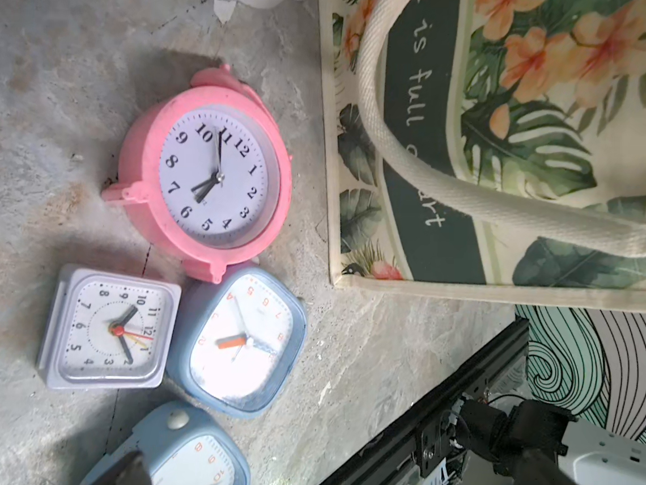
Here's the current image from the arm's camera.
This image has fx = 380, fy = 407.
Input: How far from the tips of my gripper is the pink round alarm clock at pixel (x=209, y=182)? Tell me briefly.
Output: Roughly 0.202 m.
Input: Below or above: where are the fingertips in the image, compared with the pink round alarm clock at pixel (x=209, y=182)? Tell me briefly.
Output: In the image, the fingertips are below the pink round alarm clock at pixel (x=209, y=182).
